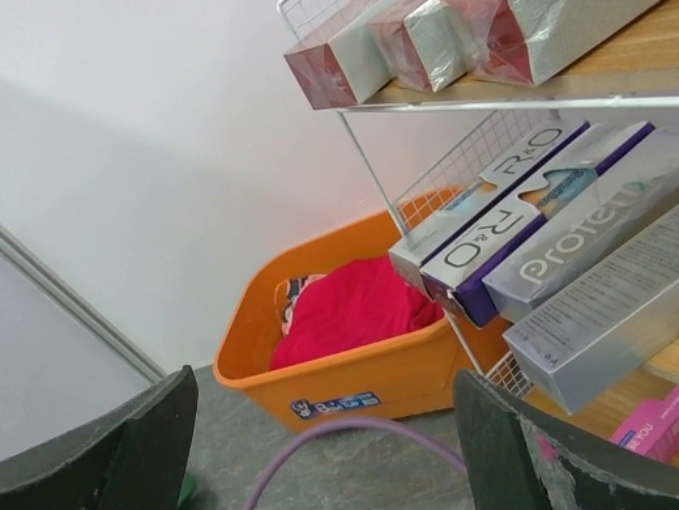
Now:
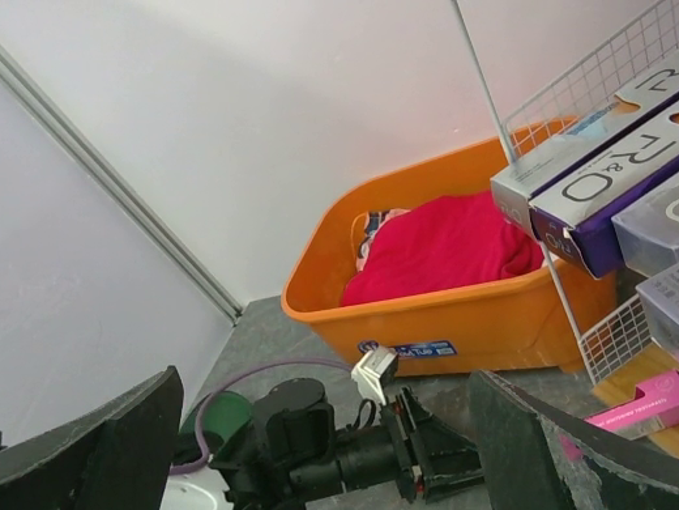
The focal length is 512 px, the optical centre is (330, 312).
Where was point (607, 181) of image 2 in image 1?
[477, 249]
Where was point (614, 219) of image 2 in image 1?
[484, 280]
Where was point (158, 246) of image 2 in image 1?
[83, 327]
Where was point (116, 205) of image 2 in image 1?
[37, 290]
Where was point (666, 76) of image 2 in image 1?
[514, 161]
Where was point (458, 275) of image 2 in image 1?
[375, 331]
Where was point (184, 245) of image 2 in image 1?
[110, 323]
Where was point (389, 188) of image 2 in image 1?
[306, 256]
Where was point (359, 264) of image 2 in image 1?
[285, 328]
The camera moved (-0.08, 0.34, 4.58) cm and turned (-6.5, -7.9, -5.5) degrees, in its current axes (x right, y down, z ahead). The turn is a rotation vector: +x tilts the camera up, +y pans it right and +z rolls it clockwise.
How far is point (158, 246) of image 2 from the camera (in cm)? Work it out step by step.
In image 1: (83, 327)
Lens distortion: small
With the camera's turn undone = (83, 327) rotated by (6.5, 7.9, 5.5) degrees = (166, 250)
Shift in x = 166 - 158 = 8 px, too small to triangulate
Estimated depth ~ 101.3 cm
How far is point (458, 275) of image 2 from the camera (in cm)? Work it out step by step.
In image 1: (375, 331)
Lens distortion: small
With the camera's turn undone = (375, 331) rotated by (6.5, 7.9, 5.5) degrees = (448, 280)
Shift in x = 448 - 458 = -10 px
Pixels from centre = 448 - 330 = 118 px
Depth = (focal length * move right - pixels from centre * move ahead) / shift = (512 * (-0.08) - 118 * 4.58) / (-10) = (-40.96 - 540.44) / (-10) = -581.4 / (-10) = 58.1 cm
